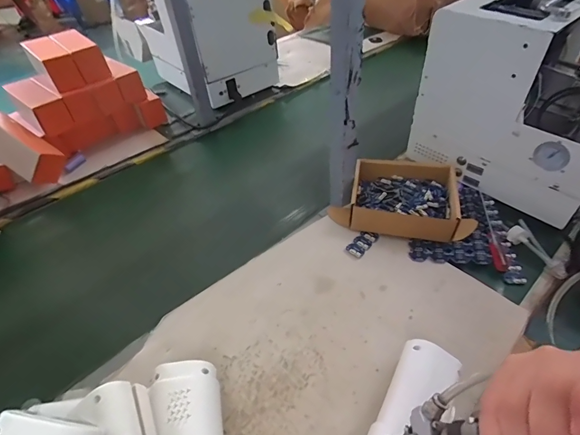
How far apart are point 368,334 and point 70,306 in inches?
26.77

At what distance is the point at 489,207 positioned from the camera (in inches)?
23.00

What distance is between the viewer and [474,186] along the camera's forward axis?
0.623 meters

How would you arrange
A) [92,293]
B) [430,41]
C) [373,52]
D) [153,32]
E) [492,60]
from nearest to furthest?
[492,60] < [430,41] < [92,293] < [153,32] < [373,52]

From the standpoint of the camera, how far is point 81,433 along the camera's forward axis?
0.247 meters

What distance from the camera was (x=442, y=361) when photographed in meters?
0.372

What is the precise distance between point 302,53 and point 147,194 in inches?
26.79

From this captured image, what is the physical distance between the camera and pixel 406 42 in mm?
1268

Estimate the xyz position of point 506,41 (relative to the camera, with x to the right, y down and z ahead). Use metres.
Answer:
(0.297, -0.240, 0.477)

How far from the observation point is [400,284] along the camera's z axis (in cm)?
50.3

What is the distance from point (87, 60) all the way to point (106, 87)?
0.194 ft

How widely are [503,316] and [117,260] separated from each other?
785mm

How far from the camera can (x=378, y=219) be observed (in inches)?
21.49

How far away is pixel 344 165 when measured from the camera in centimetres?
56.5

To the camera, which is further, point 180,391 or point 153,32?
point 153,32

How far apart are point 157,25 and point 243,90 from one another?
28.3 cm

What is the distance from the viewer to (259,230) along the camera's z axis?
2.872ft

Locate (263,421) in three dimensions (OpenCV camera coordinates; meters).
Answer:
(-0.029, 0.229, 0.390)

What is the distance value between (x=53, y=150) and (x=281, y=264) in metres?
0.525

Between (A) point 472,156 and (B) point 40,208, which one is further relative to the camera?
(B) point 40,208

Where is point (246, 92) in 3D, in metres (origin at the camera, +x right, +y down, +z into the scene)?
(-0.110, -0.319, 0.925)

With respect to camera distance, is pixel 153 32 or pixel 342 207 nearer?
pixel 342 207

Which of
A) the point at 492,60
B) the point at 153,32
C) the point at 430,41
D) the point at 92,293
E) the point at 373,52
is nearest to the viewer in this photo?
the point at 492,60
